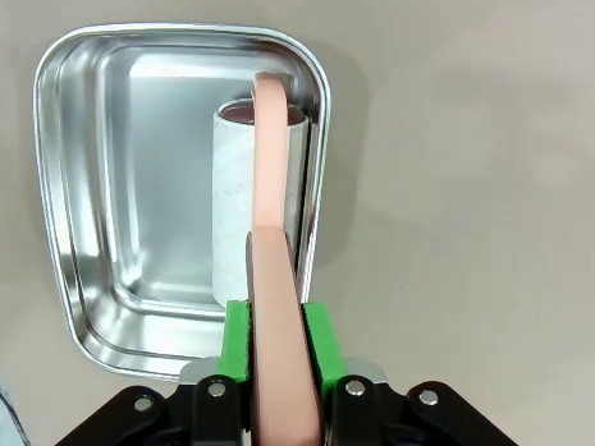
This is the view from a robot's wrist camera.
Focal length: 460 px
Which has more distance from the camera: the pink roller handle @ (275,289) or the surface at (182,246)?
surface at (182,246)
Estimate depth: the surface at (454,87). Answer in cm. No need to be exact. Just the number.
23
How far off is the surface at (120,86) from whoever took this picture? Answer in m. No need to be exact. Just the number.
0.23
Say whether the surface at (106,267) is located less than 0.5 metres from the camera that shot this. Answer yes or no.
yes
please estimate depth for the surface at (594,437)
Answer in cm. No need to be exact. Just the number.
38
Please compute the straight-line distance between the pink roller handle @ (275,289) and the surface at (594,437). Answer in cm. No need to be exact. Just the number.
45
